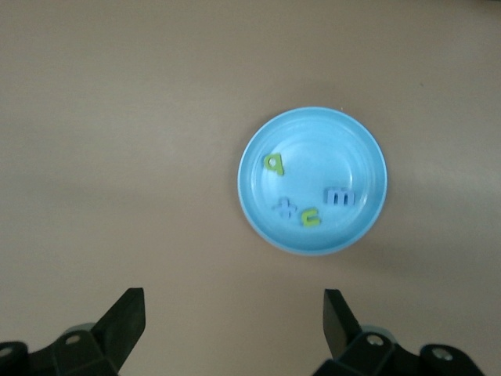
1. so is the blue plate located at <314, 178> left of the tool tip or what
no
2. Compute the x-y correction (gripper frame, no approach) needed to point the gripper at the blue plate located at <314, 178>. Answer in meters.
The alignment correction needed for the blue plate located at <314, 178> in the tool frame is 0.097 meters to the right and 0.057 meters up.
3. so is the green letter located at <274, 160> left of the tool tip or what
no
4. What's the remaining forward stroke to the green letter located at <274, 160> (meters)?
Ignoring sideways offset, the green letter located at <274, 160> is ahead of the fingertips along the gripper's axis by 0.277 meters.
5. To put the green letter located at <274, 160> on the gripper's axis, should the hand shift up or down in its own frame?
To aim directly at the green letter located at <274, 160>, the end effector must shift, in its own frame, up.
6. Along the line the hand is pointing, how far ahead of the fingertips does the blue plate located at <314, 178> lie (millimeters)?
The remaining forward travel before the fingers are even with the blue plate located at <314, 178> is 273 millimeters.
